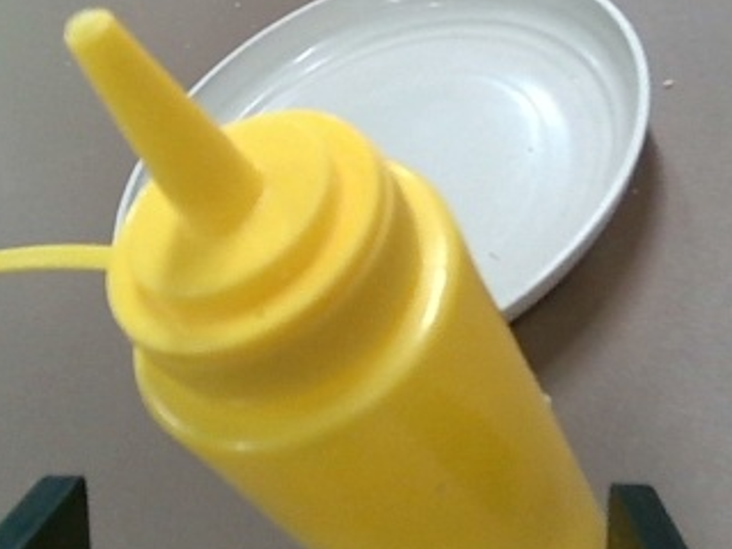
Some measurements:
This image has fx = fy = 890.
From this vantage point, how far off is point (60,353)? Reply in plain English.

I'd say 343 mm.

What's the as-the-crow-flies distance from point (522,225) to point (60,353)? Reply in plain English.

Estimated: 181 mm.

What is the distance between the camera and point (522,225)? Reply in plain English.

Point (522,225) sits about 282 mm away.

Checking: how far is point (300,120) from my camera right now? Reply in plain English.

I'd estimate 112 mm.

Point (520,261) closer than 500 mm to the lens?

yes

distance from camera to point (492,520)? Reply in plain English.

134 mm.

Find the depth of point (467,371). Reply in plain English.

I'd say 112 mm.

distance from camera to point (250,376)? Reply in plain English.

Maybe 100 mm.

